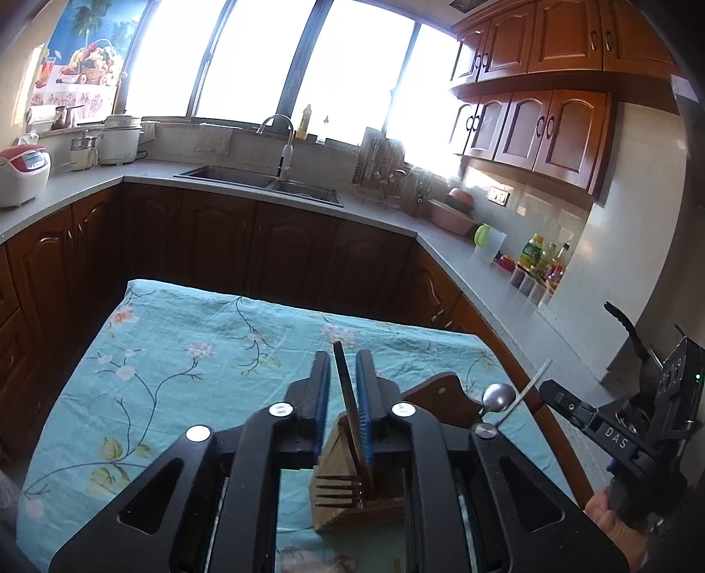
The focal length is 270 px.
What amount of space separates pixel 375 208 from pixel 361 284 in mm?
422

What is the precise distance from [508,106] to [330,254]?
1.180 meters

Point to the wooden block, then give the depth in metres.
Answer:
[353, 498], 0.135 metres

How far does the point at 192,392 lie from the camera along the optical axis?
0.958 feet

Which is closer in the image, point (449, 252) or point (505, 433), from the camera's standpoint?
point (505, 433)

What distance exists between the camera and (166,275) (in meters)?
1.166

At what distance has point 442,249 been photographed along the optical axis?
106.0 cm

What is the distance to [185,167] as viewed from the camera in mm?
1216

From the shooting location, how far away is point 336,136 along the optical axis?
156.6 centimetres

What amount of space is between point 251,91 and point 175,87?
58.9 centimetres

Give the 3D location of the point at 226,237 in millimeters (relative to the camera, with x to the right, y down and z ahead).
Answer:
(-498, -229, 1116)

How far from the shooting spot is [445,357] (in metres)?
0.506

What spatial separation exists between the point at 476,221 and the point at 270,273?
128.0 centimetres

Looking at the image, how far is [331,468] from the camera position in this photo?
0.177 metres

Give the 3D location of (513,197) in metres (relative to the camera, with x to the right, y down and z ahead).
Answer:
(0.981, -0.519, 1.244)

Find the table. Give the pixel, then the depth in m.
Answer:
[176,344], 0.347 m

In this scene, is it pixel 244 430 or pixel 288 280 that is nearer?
pixel 244 430

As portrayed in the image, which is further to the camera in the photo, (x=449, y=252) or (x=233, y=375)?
(x=449, y=252)

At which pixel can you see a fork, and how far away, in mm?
(348,397), 124 mm

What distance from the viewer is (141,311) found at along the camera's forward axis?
36.9 cm
